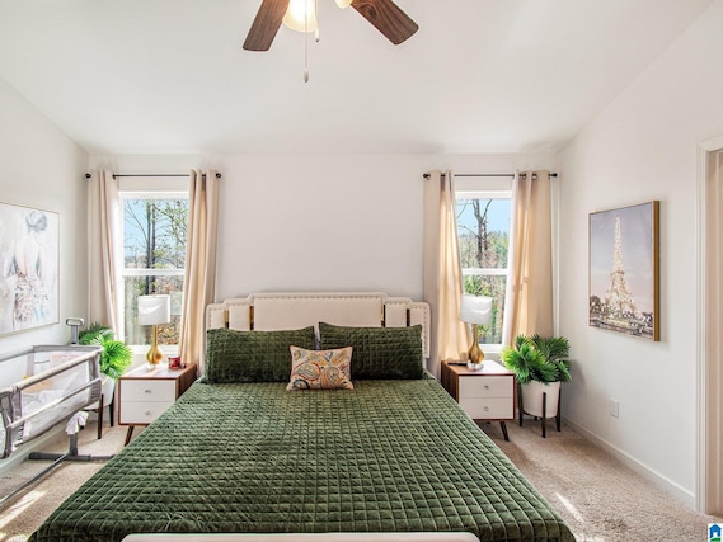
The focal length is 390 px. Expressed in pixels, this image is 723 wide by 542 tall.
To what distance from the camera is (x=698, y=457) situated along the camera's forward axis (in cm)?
233

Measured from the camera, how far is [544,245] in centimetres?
360

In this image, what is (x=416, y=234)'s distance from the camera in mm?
3614

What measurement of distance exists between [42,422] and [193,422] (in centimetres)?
96

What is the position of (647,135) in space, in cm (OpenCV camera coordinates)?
(193, -92, 268)

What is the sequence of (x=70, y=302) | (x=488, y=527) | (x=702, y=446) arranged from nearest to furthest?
1. (x=488, y=527)
2. (x=702, y=446)
3. (x=70, y=302)

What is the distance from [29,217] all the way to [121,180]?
0.90 metres

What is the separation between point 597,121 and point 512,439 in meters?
2.65

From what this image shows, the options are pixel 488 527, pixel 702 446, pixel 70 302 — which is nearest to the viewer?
pixel 488 527

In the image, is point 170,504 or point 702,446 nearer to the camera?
point 170,504

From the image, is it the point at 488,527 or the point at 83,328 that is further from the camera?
the point at 83,328

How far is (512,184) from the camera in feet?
11.9

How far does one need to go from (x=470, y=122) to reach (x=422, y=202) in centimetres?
79

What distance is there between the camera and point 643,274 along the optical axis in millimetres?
2694

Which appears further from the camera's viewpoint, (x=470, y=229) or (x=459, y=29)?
(x=470, y=229)

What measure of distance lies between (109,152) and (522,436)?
4.41 meters

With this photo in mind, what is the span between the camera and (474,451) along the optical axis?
5.87 ft

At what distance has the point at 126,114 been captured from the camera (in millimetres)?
2941

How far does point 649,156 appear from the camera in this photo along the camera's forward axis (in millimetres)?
2661

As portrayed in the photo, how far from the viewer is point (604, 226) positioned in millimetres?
3044

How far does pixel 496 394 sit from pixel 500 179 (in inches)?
75.9

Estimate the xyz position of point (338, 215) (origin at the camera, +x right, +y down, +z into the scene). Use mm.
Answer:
(-215, -518, 3579)

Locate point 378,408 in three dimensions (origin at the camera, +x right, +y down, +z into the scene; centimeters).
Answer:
(10, 82, 231)
